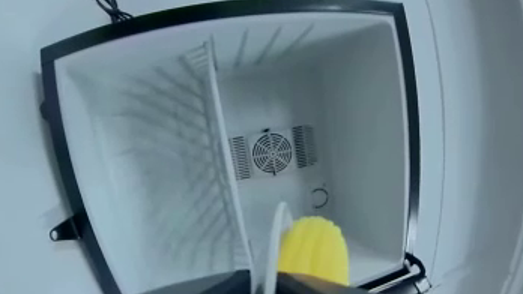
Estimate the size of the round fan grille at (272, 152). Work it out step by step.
Actual span ≈ 7.9 cm
Opposite edges: (272, 134), (272, 173)
Span in pixels = 173 - 134 = 39 px
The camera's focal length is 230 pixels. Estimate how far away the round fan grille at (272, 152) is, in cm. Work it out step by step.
Depth = focal length × actual span / span in pixels = 230 × 7.9 / 39 = 46.6 cm
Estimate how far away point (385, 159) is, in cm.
31.8
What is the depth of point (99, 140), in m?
0.262
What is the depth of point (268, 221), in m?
0.483
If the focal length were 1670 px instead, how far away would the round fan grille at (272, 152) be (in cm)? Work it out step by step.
Depth = focal length × actual span / span in pixels = 1670 × 7.9 / 39 = 338.3 cm
